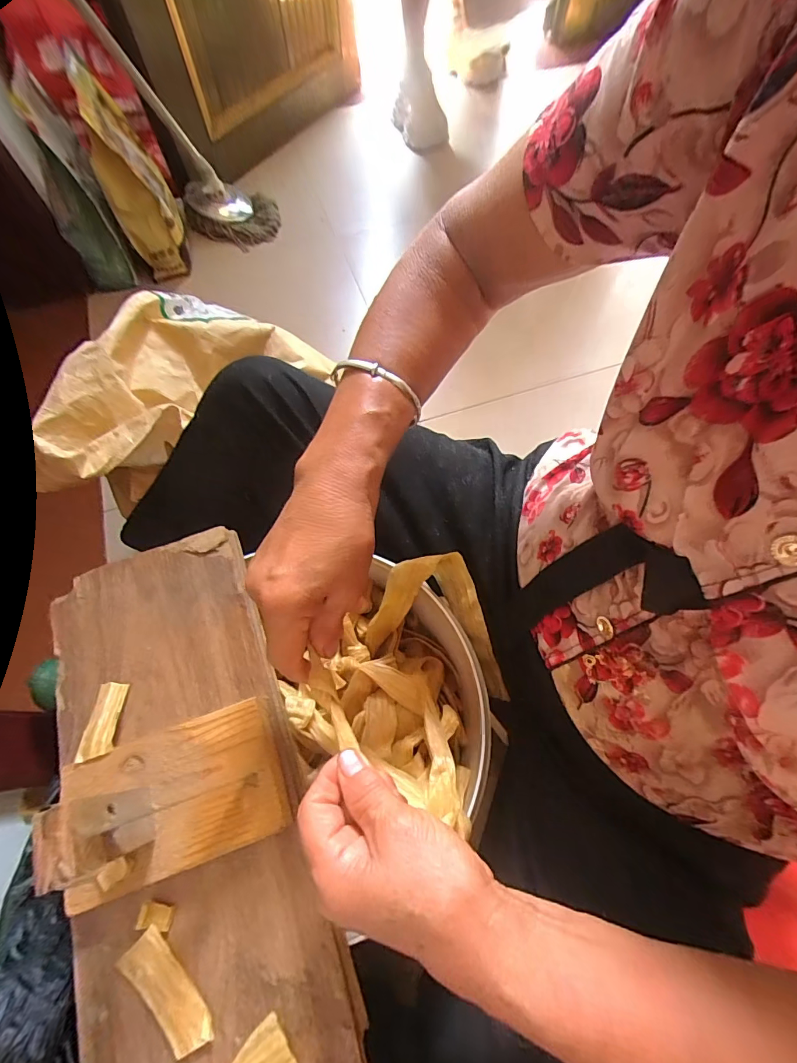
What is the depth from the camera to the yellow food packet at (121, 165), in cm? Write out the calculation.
Opposite edges: (67, 51), (186, 277)
Physical span across the view ≈ 55.0 cm
Span in pixels = √((186 - 67)² + (277 - 51)²) = 255 px
Focal length ≈ 430 px
Distance = focal length · physical span / span in pixels = 430 · 55.0 / 255 = 92.7 cm
